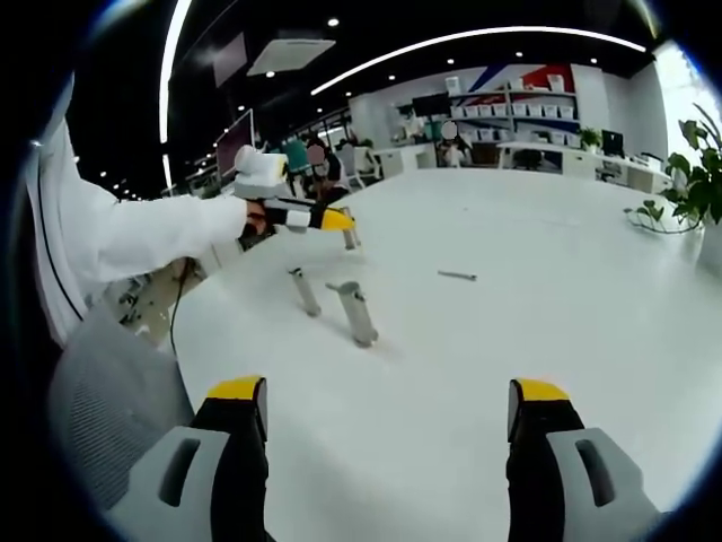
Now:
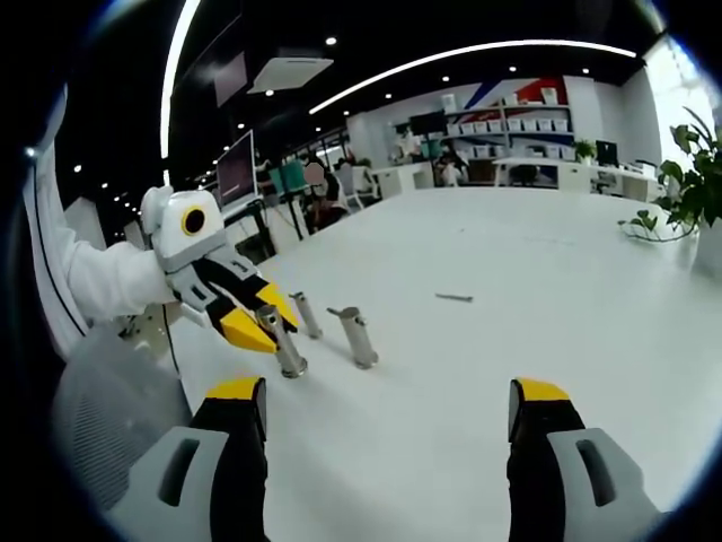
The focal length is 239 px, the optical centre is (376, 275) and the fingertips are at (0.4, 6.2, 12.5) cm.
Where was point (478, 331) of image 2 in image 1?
[481, 311]
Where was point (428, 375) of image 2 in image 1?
[429, 355]
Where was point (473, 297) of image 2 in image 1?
[476, 276]
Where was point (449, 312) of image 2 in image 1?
[451, 291]
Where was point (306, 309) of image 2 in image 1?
[304, 286]
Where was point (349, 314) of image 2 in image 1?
[348, 289]
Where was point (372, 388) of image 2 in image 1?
[372, 369]
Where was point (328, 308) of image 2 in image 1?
[327, 284]
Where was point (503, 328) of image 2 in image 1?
[507, 308]
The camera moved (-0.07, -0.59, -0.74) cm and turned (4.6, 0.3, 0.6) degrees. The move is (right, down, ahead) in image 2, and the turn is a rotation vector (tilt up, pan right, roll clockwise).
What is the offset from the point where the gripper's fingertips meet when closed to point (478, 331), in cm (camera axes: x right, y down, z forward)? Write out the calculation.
Match in image 1: (481, 311)
Lens distortion: small
With the camera's turn undone = (481, 311) rotated by (-4.6, -0.3, -0.6) degrees = (482, 330)
Disparity in x = 482 - 478 = 4 px, too small to triangulate
Depth by eye ~ 23.8 cm
Right of the camera ~ 11.1 cm
Down from the camera ~ 6.1 cm
From the fingertips = (right, down, depth) - fingertips = (11.1, 6.1, 23.8) - (0.4, 6.2, 12.5) = (10.7, -0.1, 11.3) cm
Between the fingers? no
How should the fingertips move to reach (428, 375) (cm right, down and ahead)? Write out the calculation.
Match in image 1: (429, 355)
Lens distortion: small
With the camera's turn undone = (429, 355) rotated by (-4.6, -0.3, -0.6) degrees = (430, 376)
Disparity in x = 430 - 428 = 2 px, too small to triangulate
Depth by eye ~ 20.5 cm
Right of the camera ~ 4.8 cm
Down from the camera ~ 9.3 cm
From the fingertips = (right, down, depth) - fingertips = (4.8, 9.3, 20.5) - (0.4, 6.2, 12.5) = (4.4, 3.1, 8.0) cm
Between the fingers? no
